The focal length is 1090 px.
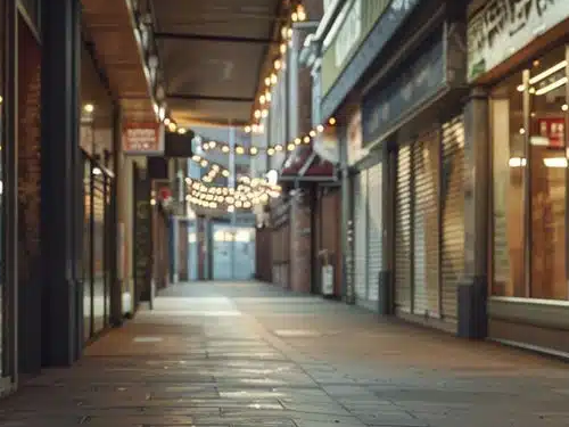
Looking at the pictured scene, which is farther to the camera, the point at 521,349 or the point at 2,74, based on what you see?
the point at 521,349

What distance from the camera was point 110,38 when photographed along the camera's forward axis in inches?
599

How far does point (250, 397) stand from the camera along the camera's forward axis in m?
9.10

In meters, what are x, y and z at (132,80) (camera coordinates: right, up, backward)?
(-2.55, 2.23, -18.22)

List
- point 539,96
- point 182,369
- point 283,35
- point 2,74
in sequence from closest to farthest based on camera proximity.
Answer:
1. point 2,74
2. point 182,369
3. point 539,96
4. point 283,35

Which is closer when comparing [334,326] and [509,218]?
[509,218]

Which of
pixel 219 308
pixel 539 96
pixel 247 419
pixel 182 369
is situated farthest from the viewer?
pixel 219 308

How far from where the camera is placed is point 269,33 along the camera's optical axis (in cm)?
1895

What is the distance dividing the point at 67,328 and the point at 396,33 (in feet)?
33.0

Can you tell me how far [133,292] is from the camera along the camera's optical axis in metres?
23.5

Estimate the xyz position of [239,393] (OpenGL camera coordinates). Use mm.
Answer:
(-391, -1563, -9414)

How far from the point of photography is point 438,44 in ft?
59.5

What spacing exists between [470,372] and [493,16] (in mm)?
5978

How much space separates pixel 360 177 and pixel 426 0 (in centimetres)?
1146

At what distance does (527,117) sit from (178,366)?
20.4 feet

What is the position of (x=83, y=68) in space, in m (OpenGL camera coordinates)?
(-2.97, 2.14, -16.03)

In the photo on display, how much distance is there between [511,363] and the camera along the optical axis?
41.9 feet

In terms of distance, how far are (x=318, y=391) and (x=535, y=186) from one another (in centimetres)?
624

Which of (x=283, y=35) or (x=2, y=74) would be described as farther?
(x=283, y=35)

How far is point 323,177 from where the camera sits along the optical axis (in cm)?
3318

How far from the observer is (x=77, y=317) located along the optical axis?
12077mm

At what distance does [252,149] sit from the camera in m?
41.0

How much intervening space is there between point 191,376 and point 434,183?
10054 mm
